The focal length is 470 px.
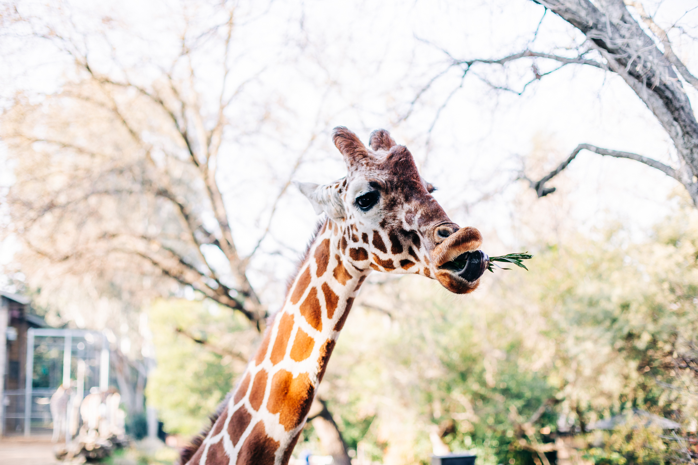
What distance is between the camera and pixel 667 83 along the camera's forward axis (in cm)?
317

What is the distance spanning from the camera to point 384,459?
14.8 m

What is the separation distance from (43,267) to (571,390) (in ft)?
38.4

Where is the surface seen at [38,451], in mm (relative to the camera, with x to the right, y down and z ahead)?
(-9863, 6950, 14969)

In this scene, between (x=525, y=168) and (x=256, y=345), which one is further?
(x=256, y=345)

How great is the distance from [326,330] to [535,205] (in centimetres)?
779

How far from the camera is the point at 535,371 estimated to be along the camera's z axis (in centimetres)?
1360

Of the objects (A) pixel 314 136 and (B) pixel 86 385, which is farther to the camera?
(B) pixel 86 385

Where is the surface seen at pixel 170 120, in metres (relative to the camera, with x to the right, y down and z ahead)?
(-3.48, -2.19, 9.23)

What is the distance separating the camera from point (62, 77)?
7.79m

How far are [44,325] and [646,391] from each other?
25394 mm

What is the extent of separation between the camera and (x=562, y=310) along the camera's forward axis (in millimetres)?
11547

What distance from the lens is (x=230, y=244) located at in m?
9.05

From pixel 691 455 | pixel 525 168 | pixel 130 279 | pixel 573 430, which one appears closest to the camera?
pixel 691 455

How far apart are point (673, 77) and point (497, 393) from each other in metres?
11.0

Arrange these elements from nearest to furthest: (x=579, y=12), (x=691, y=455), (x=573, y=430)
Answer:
(x=579, y=12) → (x=691, y=455) → (x=573, y=430)

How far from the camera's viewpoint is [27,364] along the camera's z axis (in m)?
20.2

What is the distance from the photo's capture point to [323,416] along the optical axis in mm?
8836

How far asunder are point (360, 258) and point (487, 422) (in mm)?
11978

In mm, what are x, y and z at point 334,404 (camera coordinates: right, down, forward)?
(-480, 5858, 16031)

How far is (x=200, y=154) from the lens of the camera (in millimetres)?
9688

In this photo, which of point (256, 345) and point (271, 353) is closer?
point (271, 353)

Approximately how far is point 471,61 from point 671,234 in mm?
5696
